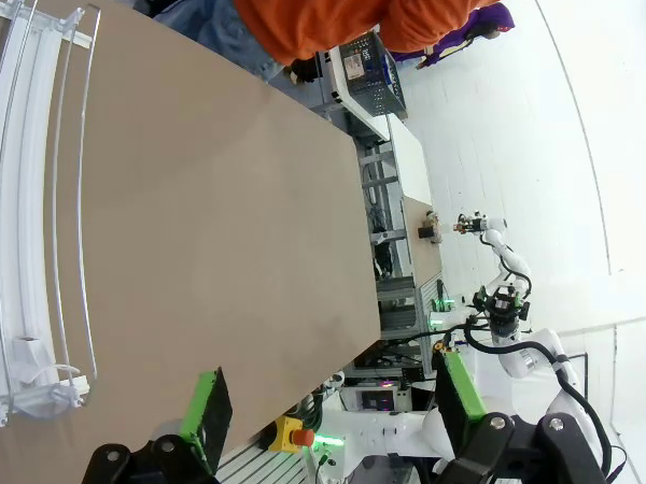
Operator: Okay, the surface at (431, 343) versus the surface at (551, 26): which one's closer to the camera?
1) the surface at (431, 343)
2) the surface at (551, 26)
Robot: 1
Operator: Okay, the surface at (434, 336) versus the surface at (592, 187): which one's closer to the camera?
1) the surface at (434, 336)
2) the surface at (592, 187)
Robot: 1
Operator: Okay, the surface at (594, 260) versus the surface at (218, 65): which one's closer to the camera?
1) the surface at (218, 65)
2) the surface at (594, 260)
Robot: 1
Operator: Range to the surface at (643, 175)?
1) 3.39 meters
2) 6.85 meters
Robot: 1
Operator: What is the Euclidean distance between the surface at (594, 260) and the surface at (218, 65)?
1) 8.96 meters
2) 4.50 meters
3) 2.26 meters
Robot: 2
